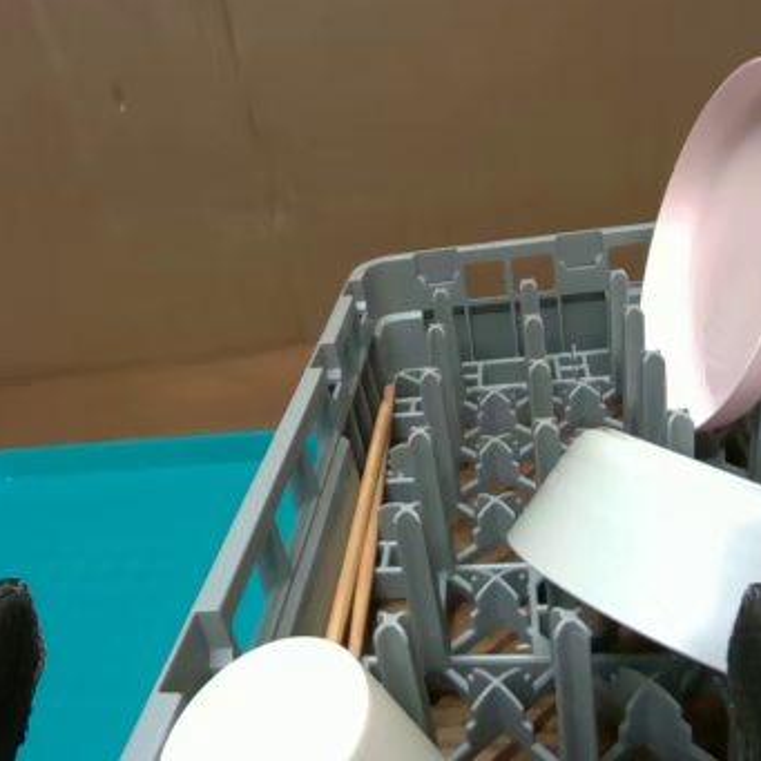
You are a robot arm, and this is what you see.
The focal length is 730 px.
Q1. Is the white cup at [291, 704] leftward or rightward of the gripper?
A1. Left.

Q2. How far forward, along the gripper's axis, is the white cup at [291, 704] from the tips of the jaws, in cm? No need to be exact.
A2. 5 cm.

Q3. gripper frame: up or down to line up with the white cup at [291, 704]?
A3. Down.

